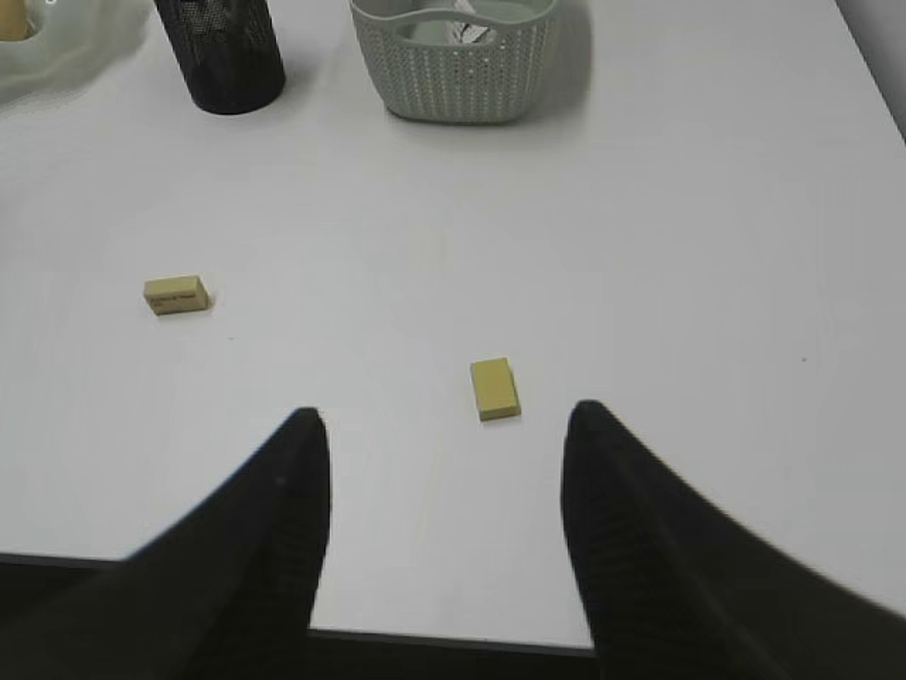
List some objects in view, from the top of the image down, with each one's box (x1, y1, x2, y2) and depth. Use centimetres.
gray plastic basket: [350, 0, 561, 123]; 48.7 cm
black mesh pen holder: [156, 0, 286, 115]; 51.5 cm
small yellow block: [144, 276, 210, 316]; 41.5 cm
small yellow block: [471, 358, 521, 422]; 37.5 cm

